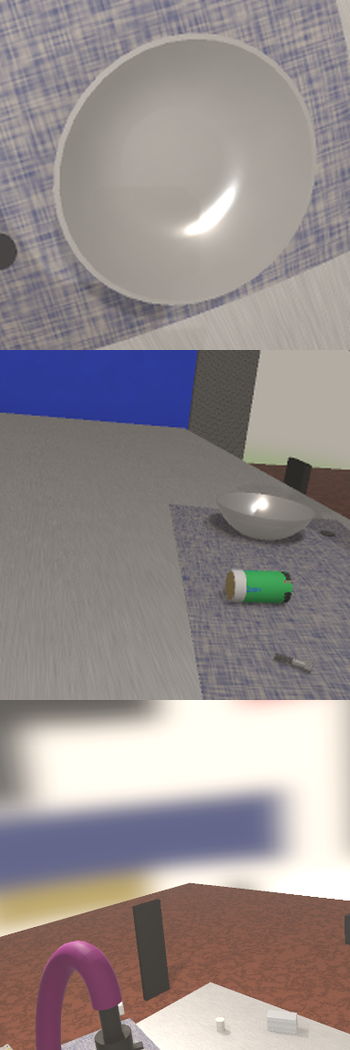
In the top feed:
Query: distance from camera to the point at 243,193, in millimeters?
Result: 339 mm.
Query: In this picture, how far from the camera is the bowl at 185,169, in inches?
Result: 13.0 in.
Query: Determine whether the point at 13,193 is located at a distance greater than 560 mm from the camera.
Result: No.
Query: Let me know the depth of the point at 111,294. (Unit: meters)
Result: 0.342 m.
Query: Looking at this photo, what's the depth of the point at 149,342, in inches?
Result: 14.2 in.
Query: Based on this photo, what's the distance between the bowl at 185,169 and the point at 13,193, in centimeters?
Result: 10.0 cm.
